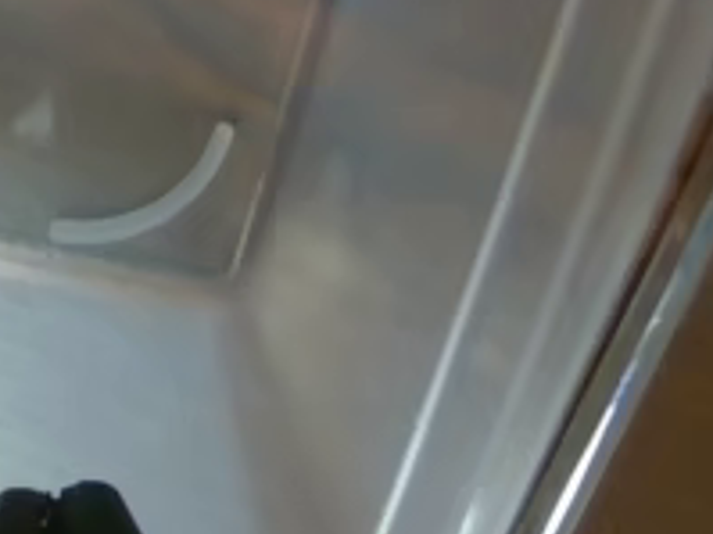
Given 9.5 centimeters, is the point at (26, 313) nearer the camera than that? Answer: no
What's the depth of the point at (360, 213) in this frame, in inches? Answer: about 8.0 inches
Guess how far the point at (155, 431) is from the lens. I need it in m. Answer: about 0.206 meters
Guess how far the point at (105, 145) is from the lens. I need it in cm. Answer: about 21.1 centimeters
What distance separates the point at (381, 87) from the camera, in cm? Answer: about 20.1 centimeters
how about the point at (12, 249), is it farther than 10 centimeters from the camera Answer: yes
